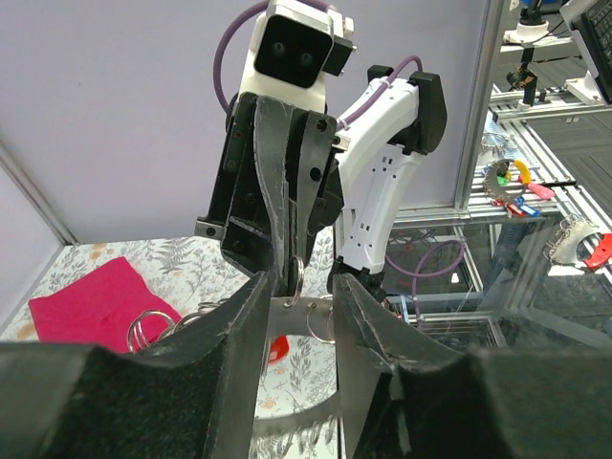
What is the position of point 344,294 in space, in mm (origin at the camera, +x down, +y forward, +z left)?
(19, 120, -12)

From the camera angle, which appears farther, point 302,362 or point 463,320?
point 463,320

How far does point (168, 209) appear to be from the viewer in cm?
93.8

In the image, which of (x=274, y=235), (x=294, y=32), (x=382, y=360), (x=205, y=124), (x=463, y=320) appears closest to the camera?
(x=382, y=360)

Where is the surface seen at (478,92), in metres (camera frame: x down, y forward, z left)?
(-0.268, 0.692, -0.320)

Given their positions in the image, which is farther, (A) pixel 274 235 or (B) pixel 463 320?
(B) pixel 463 320

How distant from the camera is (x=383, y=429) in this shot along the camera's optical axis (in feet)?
0.212

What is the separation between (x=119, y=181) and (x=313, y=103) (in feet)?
2.574

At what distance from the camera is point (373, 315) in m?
0.098

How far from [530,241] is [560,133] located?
2.180 metres

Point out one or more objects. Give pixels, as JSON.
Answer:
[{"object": "red key", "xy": [276, 348]}]

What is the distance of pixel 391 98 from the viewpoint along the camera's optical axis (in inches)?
17.80

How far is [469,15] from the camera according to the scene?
24.60 inches

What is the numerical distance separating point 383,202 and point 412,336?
1.579 ft

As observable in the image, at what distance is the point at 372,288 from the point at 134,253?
61.6 centimetres

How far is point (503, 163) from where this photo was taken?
0.935 meters

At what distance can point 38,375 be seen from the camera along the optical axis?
32mm

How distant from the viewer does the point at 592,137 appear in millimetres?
2417
